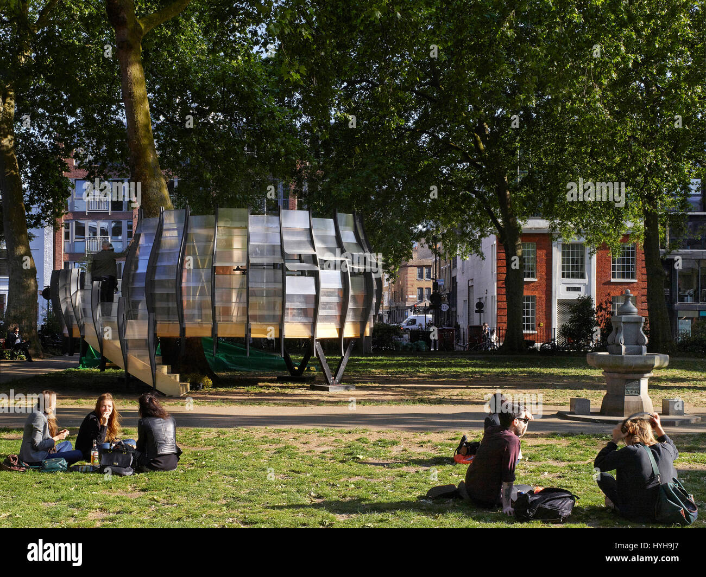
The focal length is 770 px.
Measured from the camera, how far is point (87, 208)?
69.6m

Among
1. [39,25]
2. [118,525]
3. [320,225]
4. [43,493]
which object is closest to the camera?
[118,525]

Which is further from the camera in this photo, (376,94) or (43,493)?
(376,94)

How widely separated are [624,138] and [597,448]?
63.4 feet

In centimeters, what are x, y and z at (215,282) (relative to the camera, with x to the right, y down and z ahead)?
(-342, -16, 1914)

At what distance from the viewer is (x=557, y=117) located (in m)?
29.7

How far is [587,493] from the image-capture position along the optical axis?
8.55 metres

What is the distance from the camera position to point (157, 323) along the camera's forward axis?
62.8 feet

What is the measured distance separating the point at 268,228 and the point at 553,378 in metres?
11.2

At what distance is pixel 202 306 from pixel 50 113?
682 inches

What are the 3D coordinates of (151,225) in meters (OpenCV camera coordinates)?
(-5.26, -1.64, 20.03)

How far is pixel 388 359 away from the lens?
34.2 meters

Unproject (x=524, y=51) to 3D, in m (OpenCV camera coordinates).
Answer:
(4.70, -6.49, 21.02)

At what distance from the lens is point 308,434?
514 inches

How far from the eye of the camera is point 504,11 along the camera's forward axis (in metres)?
20.9

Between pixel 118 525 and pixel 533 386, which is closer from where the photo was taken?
pixel 118 525

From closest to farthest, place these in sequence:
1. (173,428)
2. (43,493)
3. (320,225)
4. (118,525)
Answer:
(118,525)
(43,493)
(173,428)
(320,225)

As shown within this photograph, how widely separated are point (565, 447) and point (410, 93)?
22.9 metres

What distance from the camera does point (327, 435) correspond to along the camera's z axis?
42.6ft

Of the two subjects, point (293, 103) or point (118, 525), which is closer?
point (118, 525)

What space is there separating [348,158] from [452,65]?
6095 mm

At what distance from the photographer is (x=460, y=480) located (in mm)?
9352

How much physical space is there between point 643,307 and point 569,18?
1297 inches
